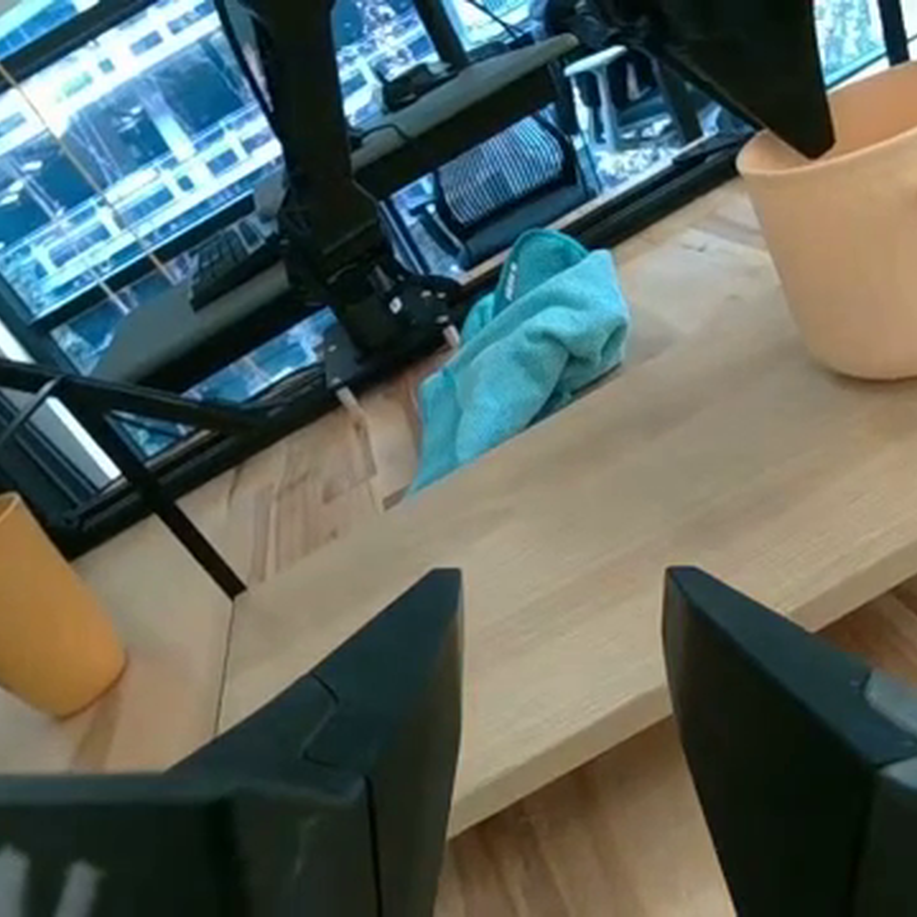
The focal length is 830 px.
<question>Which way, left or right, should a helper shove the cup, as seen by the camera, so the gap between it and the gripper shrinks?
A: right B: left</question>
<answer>B: left</answer>
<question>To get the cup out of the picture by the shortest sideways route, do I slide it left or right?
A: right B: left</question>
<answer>A: right</answer>
